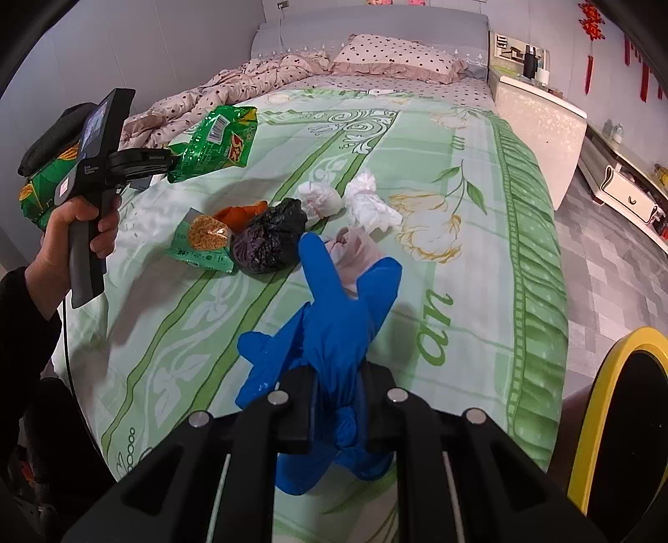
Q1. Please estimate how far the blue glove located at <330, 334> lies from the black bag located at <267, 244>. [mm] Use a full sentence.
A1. The distance from the blue glove located at <330, 334> to the black bag located at <267, 244> is 139 millimetres.

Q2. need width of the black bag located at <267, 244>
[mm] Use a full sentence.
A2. To grasp the black bag located at <267, 244>, the gripper must open about 77 millimetres.

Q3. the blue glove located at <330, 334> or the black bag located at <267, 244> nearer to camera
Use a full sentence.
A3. Comparing the blue glove located at <330, 334> and the black bag located at <267, 244>, the smaller distance from the camera belongs to the blue glove.

